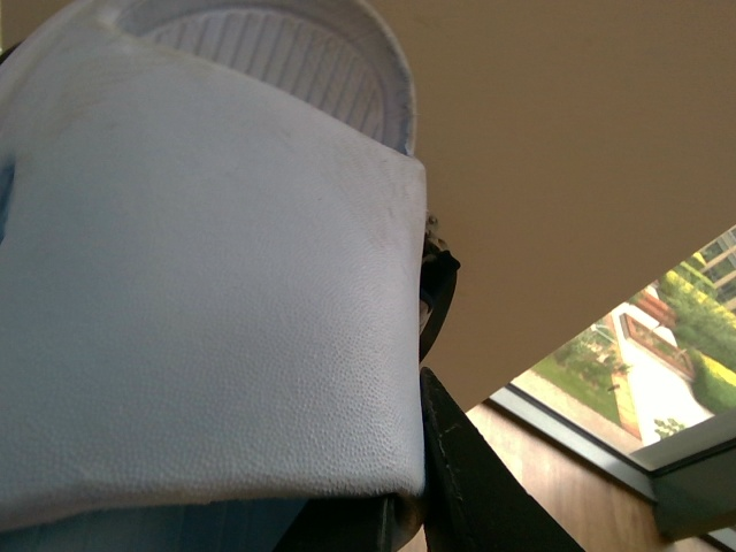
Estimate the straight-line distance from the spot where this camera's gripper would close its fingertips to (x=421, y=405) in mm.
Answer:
21

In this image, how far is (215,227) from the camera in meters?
0.071

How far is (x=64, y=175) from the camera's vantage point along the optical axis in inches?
2.82

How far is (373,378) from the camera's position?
0.228 ft

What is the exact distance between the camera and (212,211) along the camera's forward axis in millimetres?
72

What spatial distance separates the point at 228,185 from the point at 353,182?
0.024 meters

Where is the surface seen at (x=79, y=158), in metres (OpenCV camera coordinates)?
(-0.046, -0.020, 0.073)

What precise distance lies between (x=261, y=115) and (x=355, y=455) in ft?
0.204

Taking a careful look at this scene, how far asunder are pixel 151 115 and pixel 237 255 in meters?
0.031

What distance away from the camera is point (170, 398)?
0.060 metres

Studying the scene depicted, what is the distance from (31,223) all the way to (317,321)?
0.046 meters

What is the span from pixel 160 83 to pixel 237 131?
0.017 metres

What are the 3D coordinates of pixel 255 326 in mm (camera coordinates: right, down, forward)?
(-16, 6, 66)

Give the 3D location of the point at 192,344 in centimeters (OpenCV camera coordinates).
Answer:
(-2.4, 0.9, 6.2)

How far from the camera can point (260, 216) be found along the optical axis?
0.242 feet

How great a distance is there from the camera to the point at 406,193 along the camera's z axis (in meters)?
0.099

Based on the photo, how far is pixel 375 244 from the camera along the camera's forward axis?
0.272ft

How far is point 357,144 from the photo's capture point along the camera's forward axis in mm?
95

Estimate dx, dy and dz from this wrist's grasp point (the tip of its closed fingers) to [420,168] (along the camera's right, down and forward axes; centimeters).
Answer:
(0.5, -4.9, 0.9)
